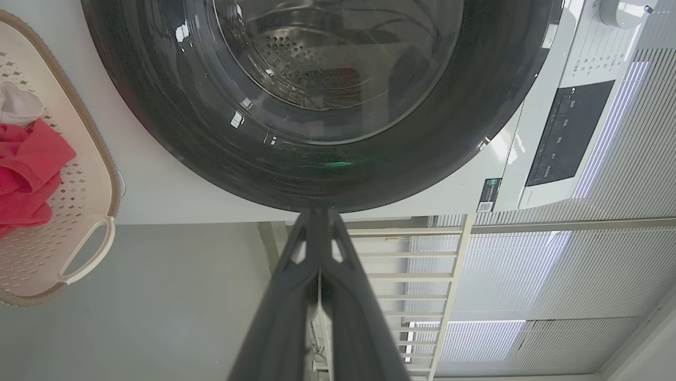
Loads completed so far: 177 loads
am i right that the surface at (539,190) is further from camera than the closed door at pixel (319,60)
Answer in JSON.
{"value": true}
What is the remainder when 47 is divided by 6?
5
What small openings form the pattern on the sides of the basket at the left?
Holes
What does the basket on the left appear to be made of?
Plastic
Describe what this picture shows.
A dark gripper points toward the round door of a white front-loading washing machine, with a pale basket holding red fabric to the left.
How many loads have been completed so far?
177 loads
